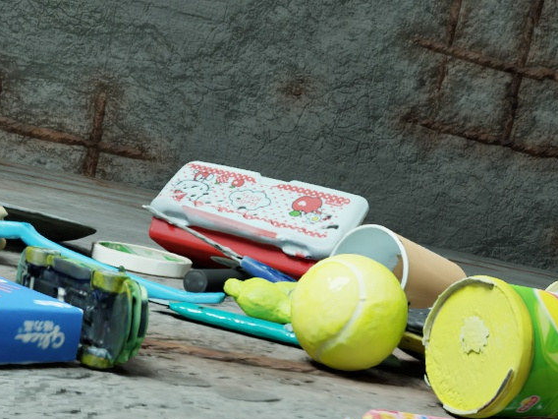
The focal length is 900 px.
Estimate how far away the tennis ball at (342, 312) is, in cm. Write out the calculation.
Endpoints: (291, 312), (407, 312)
True size ≈ 6.5 cm
Size in the image = 407 - 291 = 116 px
Distance = focal length * true size / size in the image = 900 * 6.5 / 116 = 50.4 cm
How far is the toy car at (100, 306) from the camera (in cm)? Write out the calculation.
Endpoints: (17, 281), (148, 323)
True size ≈ 6.4 cm
Size in the image = sqrt((148 - 17)^2 + (323 - 281)^2) = 138 px
Distance = focal length * true size / size in the image = 900 * 6.4 / 138 = 41.7 cm
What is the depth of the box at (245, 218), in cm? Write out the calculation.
Endpoints: (150, 201), (339, 241)
True size ≈ 17.7 cm
Size in the image = sqrt((339 - 150)^2 + (241 - 201)^2) = 193 px
Distance = focal length * true size / size in the image = 900 * 17.7 / 193 = 82.5 cm
